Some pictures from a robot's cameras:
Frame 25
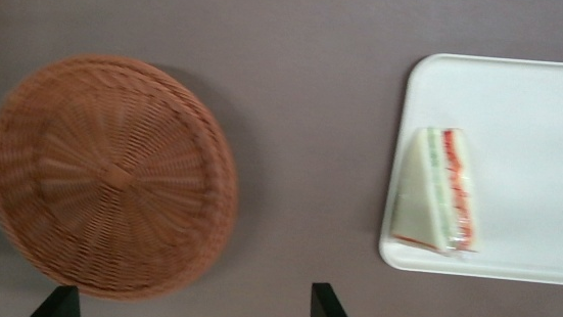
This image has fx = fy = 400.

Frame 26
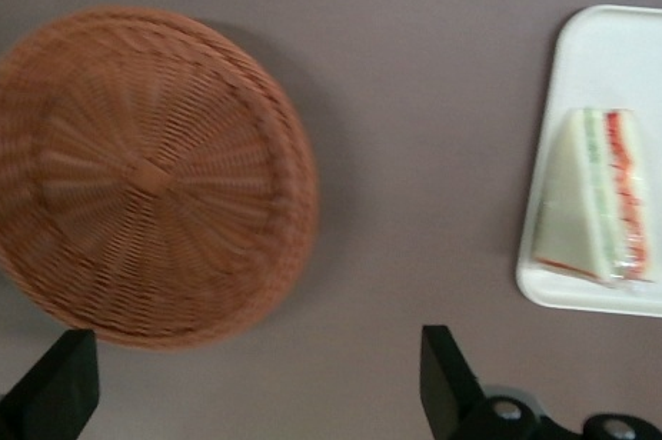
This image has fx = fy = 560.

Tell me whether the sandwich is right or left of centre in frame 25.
right
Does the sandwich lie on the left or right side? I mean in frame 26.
right
